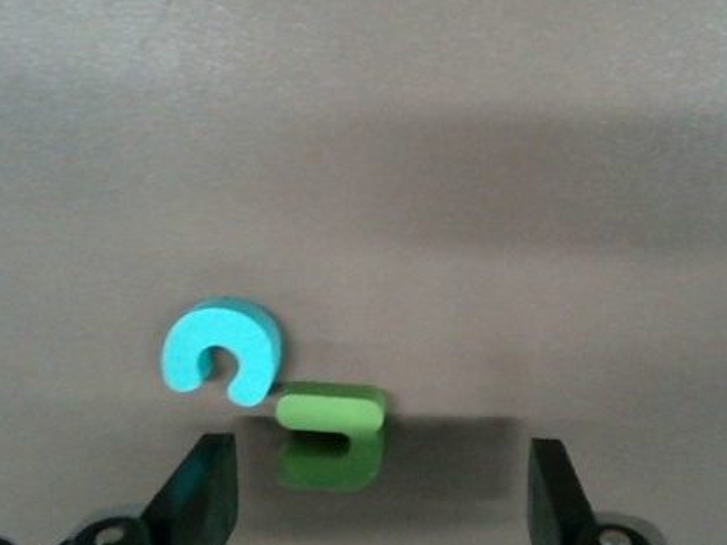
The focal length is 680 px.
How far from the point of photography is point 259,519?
172mm

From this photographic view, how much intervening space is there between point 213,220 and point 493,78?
6.9 centimetres

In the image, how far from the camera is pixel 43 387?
0.17 metres

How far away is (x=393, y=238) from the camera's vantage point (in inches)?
5.98

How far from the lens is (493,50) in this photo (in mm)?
140

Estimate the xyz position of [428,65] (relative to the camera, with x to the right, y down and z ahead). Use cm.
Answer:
(1.4, -4.4, 14.2)

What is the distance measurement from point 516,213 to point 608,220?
20 millimetres

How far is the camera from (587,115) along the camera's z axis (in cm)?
14.1

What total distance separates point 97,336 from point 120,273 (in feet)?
0.05

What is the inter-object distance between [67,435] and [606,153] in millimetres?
141

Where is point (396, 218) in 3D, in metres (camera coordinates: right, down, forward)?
(0.008, -0.012, 0.151)

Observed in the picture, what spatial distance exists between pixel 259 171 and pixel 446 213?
0.137ft

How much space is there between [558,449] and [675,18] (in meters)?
0.10

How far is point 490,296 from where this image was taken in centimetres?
15.3

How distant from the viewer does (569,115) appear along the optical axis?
0.14m

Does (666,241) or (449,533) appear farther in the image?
(449,533)

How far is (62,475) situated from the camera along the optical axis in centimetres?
17.4

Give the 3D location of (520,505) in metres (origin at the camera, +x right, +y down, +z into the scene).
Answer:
(0.038, 0.056, 0.165)

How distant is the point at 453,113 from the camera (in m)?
0.14

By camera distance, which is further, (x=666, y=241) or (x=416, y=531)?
(x=416, y=531)
